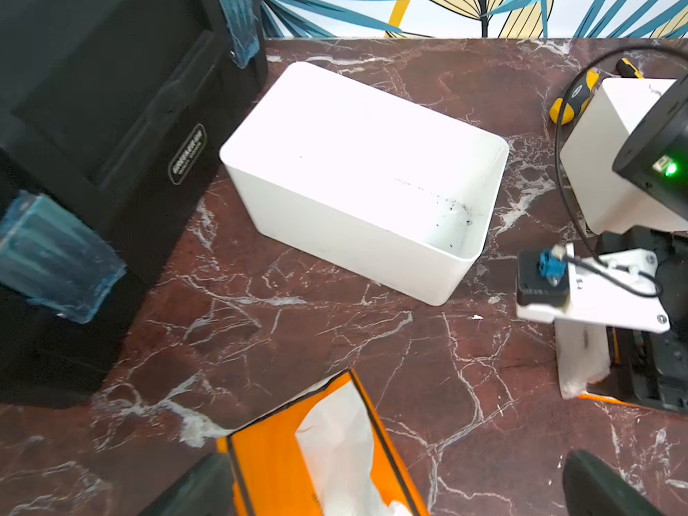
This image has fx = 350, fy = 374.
- Lateral offset direction of the tissue box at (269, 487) relative to the TCP: left or right?
- The answer is left.
- What's the approach-axis offset to the tissue box from the fingertips? (in centimeters)
- Approx. 5.7 centimetres.
- In the wrist cam view, is the tissue box up or down from where the gripper points, and by how much? (in centimeters)
- Target offset 9.9 centimetres down.
